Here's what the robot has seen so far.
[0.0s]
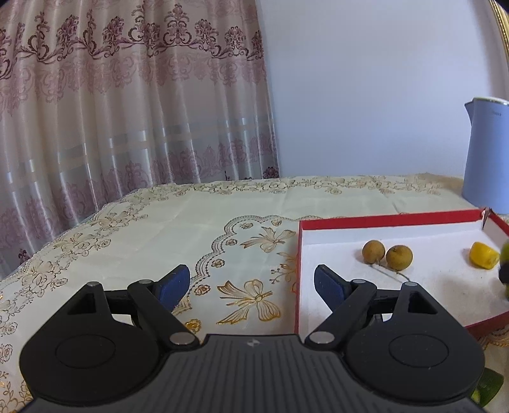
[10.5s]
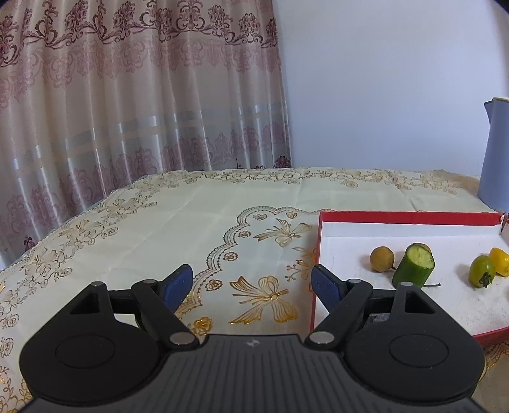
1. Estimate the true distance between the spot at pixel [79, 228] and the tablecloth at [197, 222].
0.260 metres
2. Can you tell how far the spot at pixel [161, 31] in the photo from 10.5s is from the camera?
Somewhere near 0.699 metres.
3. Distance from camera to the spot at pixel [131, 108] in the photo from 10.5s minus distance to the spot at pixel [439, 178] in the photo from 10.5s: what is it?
It's 0.253 metres farther away.
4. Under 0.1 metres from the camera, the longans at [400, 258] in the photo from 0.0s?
No
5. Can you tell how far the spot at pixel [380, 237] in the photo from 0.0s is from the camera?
Roughly 0.282 metres.
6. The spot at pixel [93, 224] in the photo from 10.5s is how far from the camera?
Roughly 0.401 metres from the viewpoint.
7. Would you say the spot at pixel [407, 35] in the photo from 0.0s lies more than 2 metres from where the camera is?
No
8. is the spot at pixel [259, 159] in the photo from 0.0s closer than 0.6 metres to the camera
No
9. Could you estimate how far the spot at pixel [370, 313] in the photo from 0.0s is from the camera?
Depth: 0.083 metres.
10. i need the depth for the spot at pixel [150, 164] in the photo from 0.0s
The spot at pixel [150, 164] in the photo from 0.0s sits about 0.803 metres away.
